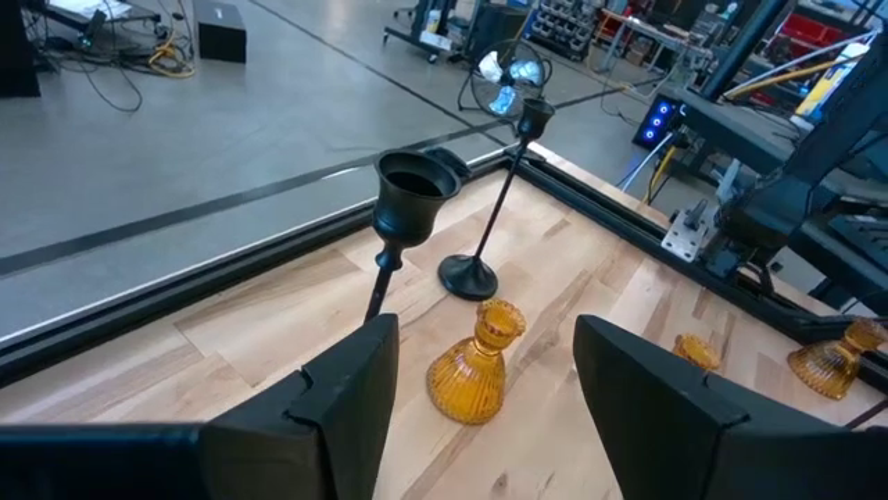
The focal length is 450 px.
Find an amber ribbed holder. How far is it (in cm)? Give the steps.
Location: (466, 374)
Edge pixels: (445, 412), (522, 316)
Size in pixels = sqrt((522 - 445)^2 + (412 - 316)^2) = 123 px
Real size ≈ 10.1 cm
Distance = focal length * real size / size in pixels = 450 * 10.1 / 123 = 37.0 cm
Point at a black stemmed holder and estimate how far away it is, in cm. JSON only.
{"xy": [466, 277], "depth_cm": 48.6}
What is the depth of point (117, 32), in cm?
250.9
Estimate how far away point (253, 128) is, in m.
2.29
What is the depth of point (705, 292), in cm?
64.3
